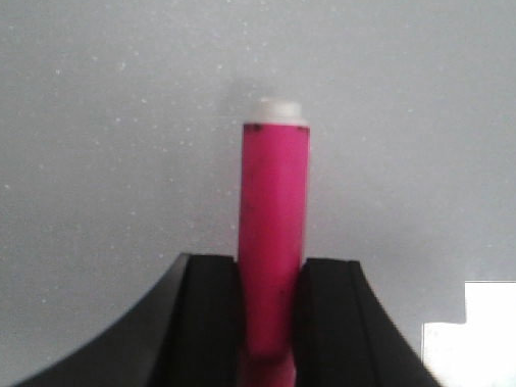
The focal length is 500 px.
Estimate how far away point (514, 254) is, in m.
0.155
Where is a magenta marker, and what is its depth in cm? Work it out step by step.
Position in the image: (274, 208)
Opposite edges: (241, 276), (297, 278)
Apparent size = √((297 − 241)² + (278 − 276)²) = 56 px
True size ≈ 1.2 cm
Distance from the camera = focal length × true size / apparent size = 500 × 1.2 / 56 = 10.7 cm
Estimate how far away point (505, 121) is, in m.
0.152
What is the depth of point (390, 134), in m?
0.152
